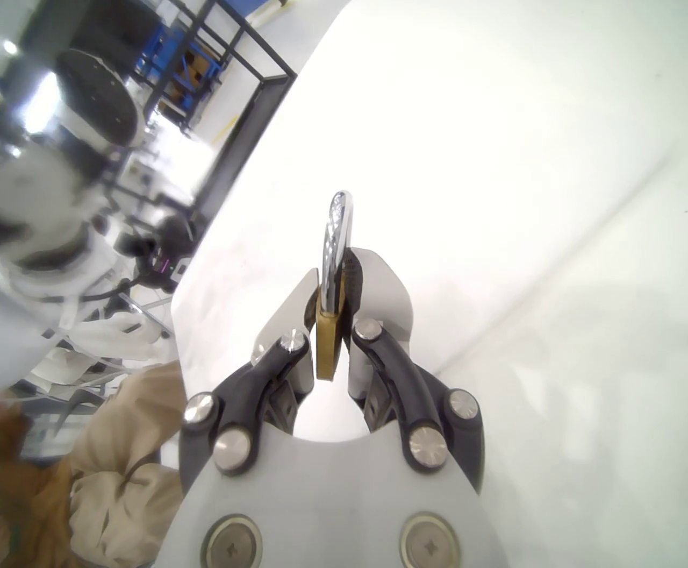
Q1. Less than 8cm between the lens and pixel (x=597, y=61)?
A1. No.

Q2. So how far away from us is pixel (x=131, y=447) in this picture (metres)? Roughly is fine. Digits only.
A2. 0.63

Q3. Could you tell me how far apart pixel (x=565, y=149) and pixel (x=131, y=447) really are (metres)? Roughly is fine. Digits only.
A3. 0.97

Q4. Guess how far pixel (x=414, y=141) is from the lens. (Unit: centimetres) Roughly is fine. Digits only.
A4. 20

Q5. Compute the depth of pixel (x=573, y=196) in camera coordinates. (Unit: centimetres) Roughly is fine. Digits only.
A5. 12

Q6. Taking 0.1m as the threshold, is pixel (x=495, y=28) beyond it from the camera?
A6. Yes.

